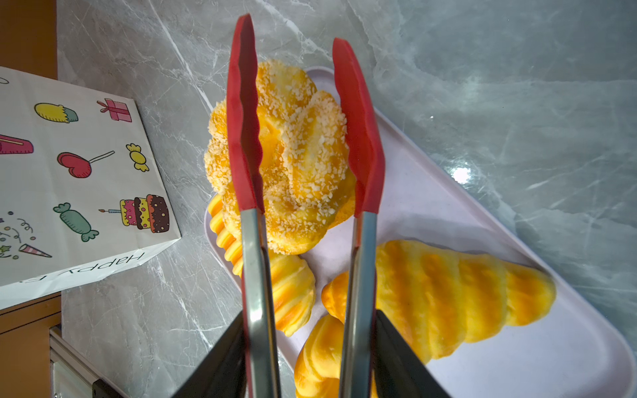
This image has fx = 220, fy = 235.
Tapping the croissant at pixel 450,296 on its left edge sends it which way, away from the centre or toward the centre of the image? away from the centre
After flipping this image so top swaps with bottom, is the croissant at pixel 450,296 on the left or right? right
